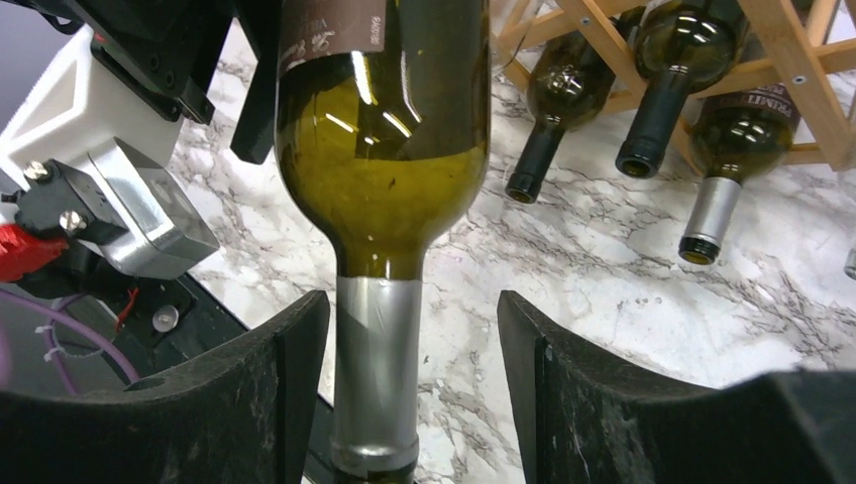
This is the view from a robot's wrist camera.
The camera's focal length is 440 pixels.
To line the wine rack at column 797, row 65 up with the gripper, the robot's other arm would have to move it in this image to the left.
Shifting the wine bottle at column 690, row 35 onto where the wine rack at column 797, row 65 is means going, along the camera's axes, 6.4 centimetres to the right, 2.5 centimetres down and 1.2 centimetres back.
